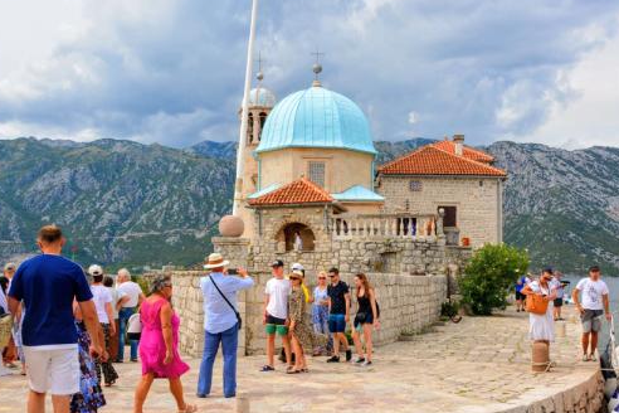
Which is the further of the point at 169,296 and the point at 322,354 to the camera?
the point at 322,354

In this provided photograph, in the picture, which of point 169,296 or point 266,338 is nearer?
point 169,296

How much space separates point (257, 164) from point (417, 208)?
10023 millimetres

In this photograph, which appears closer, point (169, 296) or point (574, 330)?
point (169, 296)

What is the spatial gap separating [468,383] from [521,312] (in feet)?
60.1

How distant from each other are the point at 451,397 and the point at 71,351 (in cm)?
528

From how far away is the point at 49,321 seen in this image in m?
5.04

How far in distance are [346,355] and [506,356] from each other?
12.5ft

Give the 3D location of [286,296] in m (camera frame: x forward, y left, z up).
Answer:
(10.11, 0.36, -1.42)

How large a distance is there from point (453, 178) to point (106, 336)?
98.5 ft

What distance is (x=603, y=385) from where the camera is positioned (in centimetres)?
1193

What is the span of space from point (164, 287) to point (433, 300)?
15.0 m

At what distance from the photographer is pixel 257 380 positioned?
9658 millimetres

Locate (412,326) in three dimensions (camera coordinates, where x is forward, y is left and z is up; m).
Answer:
(17.33, -2.81, -3.29)

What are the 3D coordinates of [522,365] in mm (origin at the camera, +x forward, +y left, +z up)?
(11919, -4078, -3041)

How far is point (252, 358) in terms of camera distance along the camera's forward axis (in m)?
12.0

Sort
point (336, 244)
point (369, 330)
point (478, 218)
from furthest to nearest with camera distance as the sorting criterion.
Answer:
1. point (478, 218)
2. point (336, 244)
3. point (369, 330)

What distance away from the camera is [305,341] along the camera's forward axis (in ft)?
40.3

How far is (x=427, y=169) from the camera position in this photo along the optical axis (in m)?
38.1

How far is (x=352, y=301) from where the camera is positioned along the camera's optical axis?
12954 mm

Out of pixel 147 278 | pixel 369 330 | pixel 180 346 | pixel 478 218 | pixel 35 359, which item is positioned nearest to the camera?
pixel 35 359

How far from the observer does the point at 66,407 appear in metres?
5.07

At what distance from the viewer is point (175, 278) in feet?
54.4
